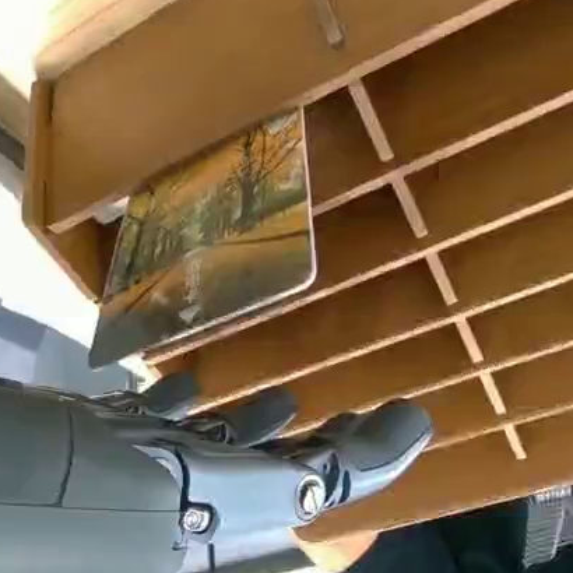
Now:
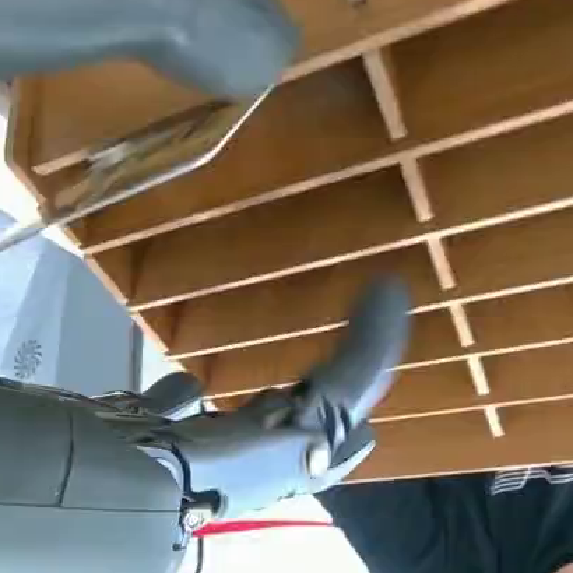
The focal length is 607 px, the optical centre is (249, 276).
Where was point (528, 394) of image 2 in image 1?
[545, 407]
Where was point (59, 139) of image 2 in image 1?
[69, 200]
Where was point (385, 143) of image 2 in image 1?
[373, 167]
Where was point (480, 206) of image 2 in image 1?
[469, 216]
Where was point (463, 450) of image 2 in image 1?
[491, 478]
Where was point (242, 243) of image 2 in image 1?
hidden
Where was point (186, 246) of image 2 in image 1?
hidden
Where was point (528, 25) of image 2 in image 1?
[486, 52]
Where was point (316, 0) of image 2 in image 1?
[297, 48]
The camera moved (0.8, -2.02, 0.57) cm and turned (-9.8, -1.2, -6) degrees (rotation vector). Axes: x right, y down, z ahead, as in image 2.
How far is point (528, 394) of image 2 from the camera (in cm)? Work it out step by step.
Match in image 1: (545, 407)
Lens distortion: small
Without the rotation = (545, 407) rotated by (9.8, 1.2, 6) degrees = (543, 332)
Disparity in y = 332 − 394 = -62 px
Pixels from centre = 332 − 276 = 56 px
Depth = (focal length × move down − pixels from centre × move ahead) ÷ disparity = (607 × (-2.02) − 56 × 0.57) ÷ (-62) = (-1226.14 − 31.92) ÷ (-62) = -1258.06 ÷ (-62) = 20.3 cm
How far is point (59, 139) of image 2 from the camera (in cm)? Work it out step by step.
Match in image 1: (69, 200)
Lens distortion: small
Without the rotation = (69, 200) rotated by (9.8, 1.2, 6) degrees = (91, 73)
Disparity in y = 73 − 139 = -66 px
Pixels from centre = 73 − 276 = -203 px
Depth = (focal length × move down − pixels from centre × move ahead) ÷ disparity = (607 × (-2.02) − (-203) × 0.57) ÷ (-66) = (-1226.14 − (-115.71)) ÷ (-66) = -1110.43 ÷ (-66) = 16.8 cm
